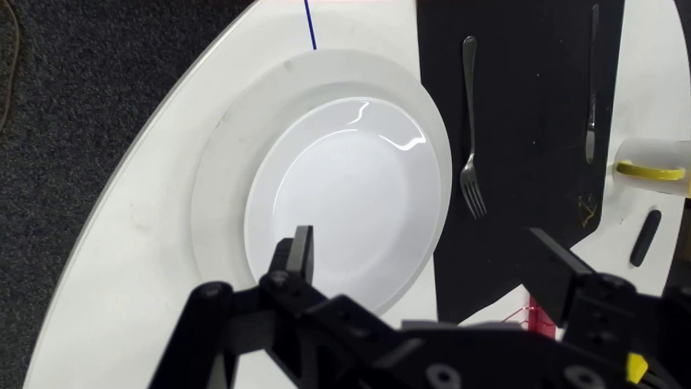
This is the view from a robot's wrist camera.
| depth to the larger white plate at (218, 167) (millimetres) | 241 |
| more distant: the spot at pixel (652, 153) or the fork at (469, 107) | spot at pixel (652, 153) |
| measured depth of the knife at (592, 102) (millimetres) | 504 |
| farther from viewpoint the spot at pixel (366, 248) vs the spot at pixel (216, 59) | spot at pixel (366, 248) |
